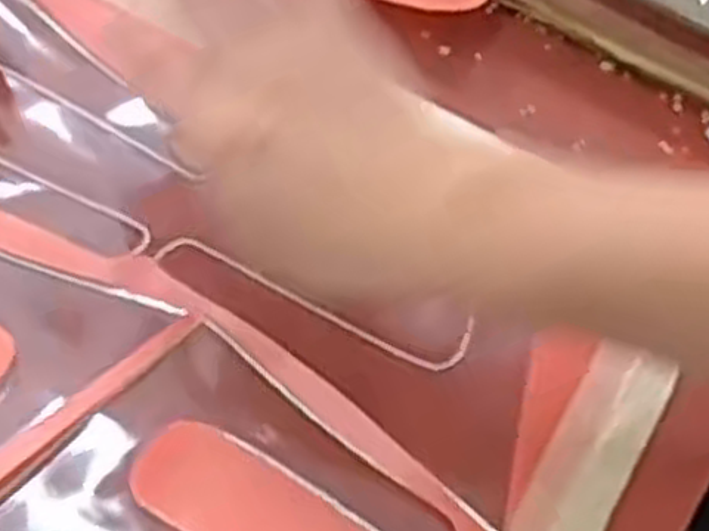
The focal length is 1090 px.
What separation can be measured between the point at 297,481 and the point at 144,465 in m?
0.055

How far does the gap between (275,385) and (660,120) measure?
0.654 ft

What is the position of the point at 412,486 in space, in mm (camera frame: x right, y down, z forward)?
(20, 78, 390)

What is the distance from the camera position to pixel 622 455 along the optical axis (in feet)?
1.300

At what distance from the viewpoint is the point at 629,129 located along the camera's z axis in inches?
18.47

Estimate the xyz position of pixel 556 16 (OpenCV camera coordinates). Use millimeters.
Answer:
(83, -104, 469)

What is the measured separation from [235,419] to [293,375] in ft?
0.089

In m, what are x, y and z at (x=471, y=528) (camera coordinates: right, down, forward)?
(0.040, 0.091, 0.385)

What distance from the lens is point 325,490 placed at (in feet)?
1.277

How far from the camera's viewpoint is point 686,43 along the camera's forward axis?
450mm

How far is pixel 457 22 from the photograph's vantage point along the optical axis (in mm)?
484

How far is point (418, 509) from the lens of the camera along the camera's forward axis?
1.268 ft

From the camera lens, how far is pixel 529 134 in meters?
0.458

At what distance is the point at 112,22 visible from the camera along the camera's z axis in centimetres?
46.1

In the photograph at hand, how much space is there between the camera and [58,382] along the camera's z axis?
39.4cm

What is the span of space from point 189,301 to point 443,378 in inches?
4.10
